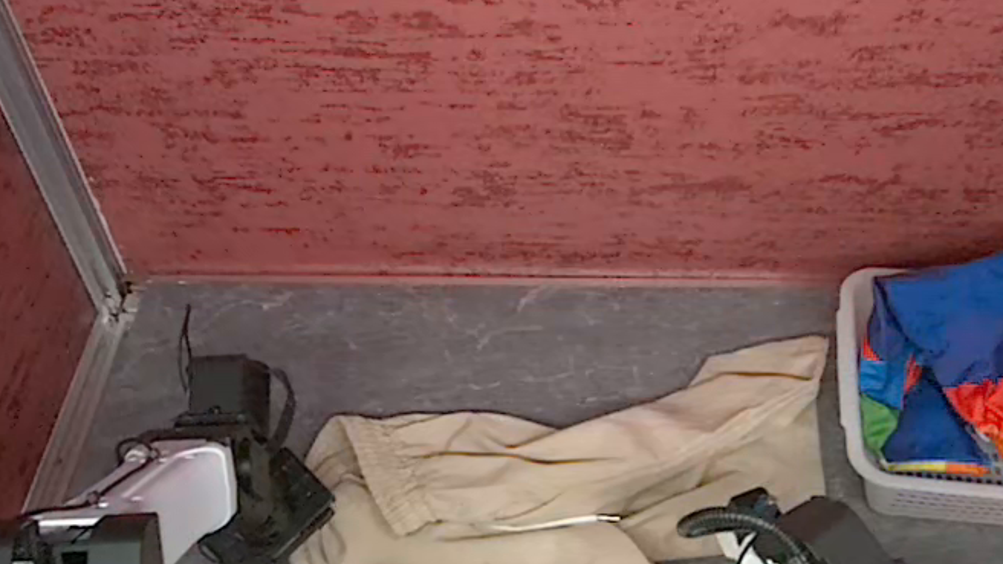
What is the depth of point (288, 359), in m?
1.166
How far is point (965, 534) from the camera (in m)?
1.053
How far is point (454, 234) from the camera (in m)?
1.230
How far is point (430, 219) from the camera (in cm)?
120.4
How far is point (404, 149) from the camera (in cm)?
113.7
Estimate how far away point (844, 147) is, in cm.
112.9
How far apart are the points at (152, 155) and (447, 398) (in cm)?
39.4
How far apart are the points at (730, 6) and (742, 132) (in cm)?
14.1
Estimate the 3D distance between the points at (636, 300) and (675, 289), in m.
0.048
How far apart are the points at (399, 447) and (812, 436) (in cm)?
40.7
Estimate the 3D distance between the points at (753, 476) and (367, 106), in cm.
52.4
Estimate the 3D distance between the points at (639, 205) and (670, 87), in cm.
15.0
